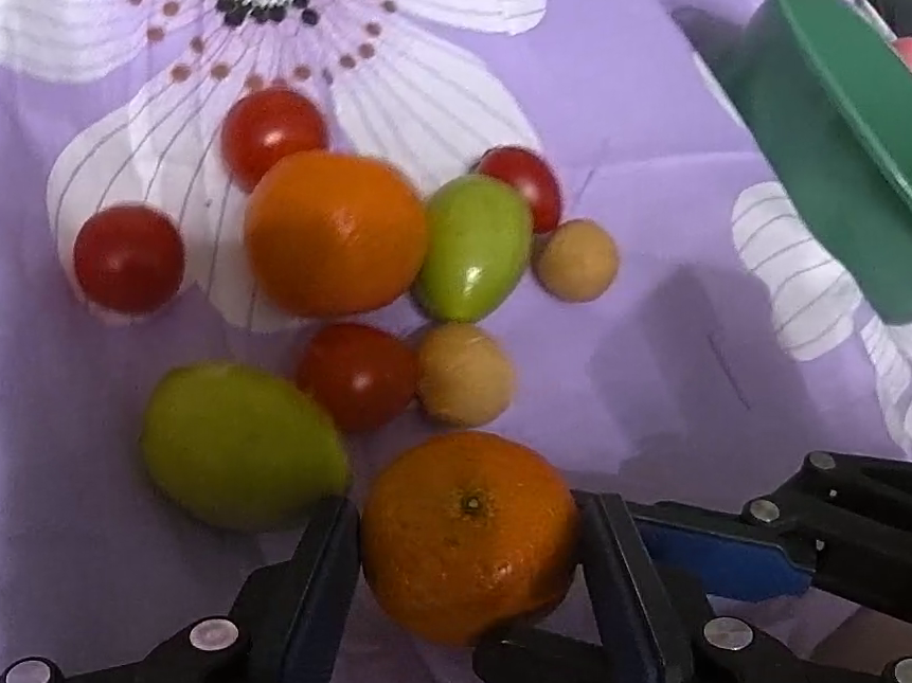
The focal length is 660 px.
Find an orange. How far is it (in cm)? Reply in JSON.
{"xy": [472, 534], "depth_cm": 10.6}
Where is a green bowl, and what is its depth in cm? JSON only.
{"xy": [854, 158], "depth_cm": 21.7}
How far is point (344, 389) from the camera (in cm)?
14.3
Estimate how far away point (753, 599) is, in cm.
12.3
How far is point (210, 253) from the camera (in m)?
0.160
